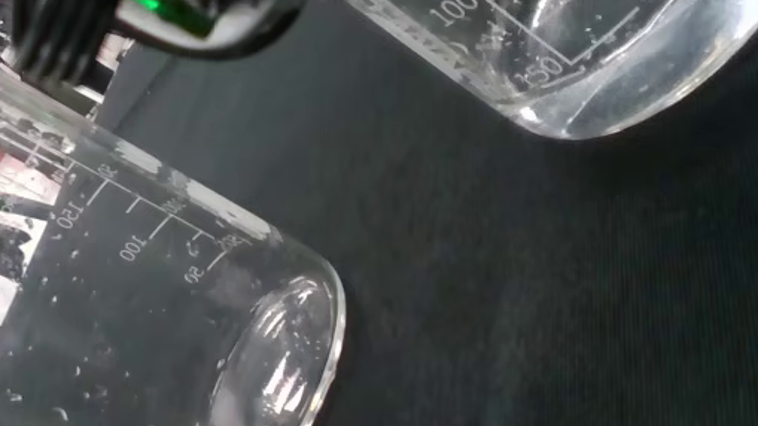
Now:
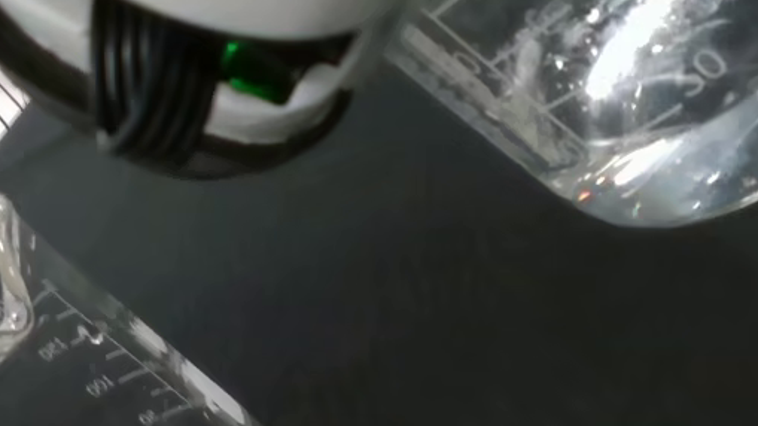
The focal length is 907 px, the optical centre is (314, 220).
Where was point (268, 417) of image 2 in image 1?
[316, 246]
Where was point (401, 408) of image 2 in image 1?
[436, 176]
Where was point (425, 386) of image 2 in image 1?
[456, 145]
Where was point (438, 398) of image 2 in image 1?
[470, 148]
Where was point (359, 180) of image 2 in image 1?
hidden
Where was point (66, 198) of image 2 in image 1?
hidden
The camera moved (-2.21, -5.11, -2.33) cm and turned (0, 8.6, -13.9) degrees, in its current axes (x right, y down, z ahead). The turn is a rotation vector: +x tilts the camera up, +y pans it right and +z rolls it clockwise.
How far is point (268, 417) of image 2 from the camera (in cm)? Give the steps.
Match in image 1: (316, 246)
Lens distortion: small
With the camera's turn undone = (316, 246) rotated by (0, -8.6, 13.9) degrees = (174, 229)
Disparity in y = 229 − 417 = -188 px
Pixels from centre = 229 − 220 = 9 px
Depth = (focal length × move down − pixels from centre × move ahead) / disparity = (907 × (-5.11) − 9 × (-2.33)) / (-188) = (-4634.77 − (-20.97)) / (-188) = -4613.8 / (-188) = 24.5 cm
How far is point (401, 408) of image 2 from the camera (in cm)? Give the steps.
Match in image 1: (436, 176)
Lens distortion: small
With the camera's turn undone = (436, 176) rotated by (0, -8.6, 13.9) degrees = (307, 190)
Disparity in y = 190 − 408 = -218 px
Pixels from centre = 190 − 220 = -30 px
Depth = (focal length × move down − pixels from centre × move ahead) / disparity = (907 × (-5.11) − (-30) × (-2.33)) / (-218) = (-4634.77 − 69.9) / (-218) = -4704.67 / (-218) = 21.6 cm
